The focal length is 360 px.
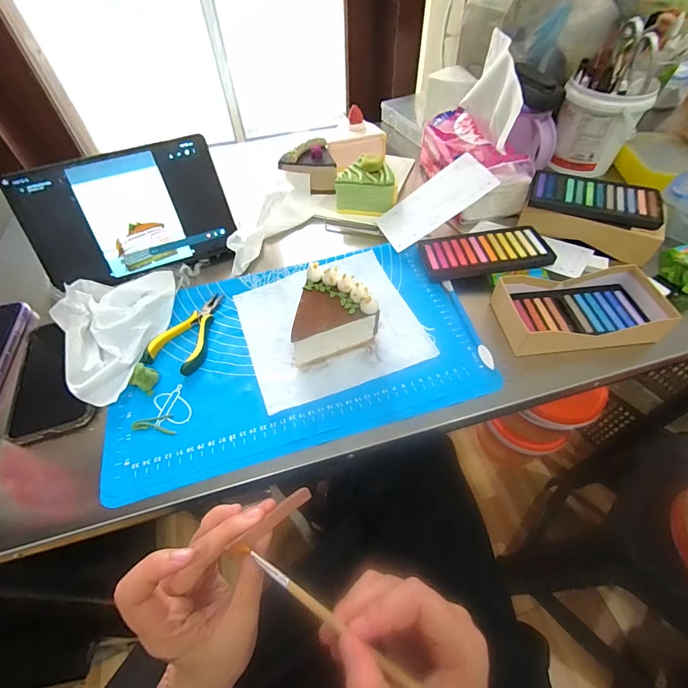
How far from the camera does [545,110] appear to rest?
53.7 cm

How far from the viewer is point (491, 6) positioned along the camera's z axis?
0.60 metres

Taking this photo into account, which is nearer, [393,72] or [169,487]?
[169,487]

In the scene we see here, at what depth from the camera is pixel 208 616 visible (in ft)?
0.68

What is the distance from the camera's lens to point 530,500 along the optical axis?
100.4cm

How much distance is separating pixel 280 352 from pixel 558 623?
930mm

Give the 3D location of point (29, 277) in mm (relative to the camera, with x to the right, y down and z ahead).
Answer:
(-460, -97, 531)

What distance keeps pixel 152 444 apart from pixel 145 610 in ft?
0.64

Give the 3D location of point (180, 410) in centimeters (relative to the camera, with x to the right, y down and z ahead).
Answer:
(-16.9, 6.8, 37.5)

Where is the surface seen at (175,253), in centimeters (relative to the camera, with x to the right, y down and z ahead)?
(-23.1, -12.4, 50.0)

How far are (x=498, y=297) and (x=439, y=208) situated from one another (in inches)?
6.25

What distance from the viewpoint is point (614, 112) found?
532mm

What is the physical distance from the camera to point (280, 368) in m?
0.40

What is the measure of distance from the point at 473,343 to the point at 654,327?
7.21 inches

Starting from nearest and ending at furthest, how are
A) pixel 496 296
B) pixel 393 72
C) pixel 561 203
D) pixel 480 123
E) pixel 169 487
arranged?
pixel 169 487
pixel 496 296
pixel 561 203
pixel 480 123
pixel 393 72

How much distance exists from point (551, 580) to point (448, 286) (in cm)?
79.0

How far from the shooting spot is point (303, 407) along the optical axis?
0.37 m

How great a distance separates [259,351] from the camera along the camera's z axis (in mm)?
415

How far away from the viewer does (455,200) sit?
49.3 cm

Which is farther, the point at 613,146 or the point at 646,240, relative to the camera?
the point at 613,146

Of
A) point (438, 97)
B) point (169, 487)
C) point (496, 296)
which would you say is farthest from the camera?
point (438, 97)

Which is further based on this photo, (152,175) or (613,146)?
(613,146)

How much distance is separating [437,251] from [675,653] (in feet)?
3.52
